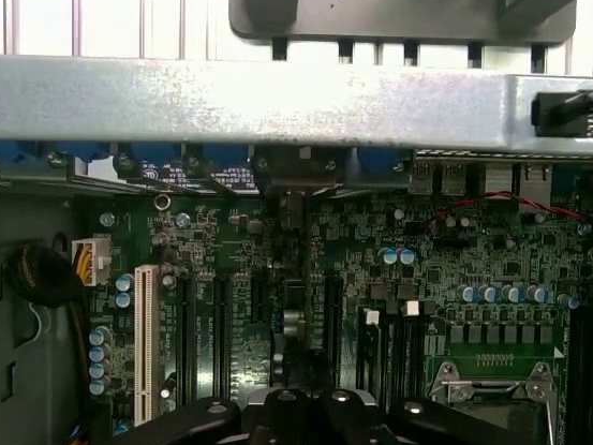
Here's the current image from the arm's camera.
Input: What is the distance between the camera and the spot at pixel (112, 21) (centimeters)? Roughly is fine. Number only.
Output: 25
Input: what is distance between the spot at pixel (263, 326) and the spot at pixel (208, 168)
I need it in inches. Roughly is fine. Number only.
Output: 5
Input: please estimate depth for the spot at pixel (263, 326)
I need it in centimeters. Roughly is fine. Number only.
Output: 24
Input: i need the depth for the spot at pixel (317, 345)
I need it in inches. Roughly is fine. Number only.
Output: 9
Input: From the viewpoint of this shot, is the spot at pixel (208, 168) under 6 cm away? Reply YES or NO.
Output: NO
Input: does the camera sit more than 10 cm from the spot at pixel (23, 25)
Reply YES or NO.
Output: YES
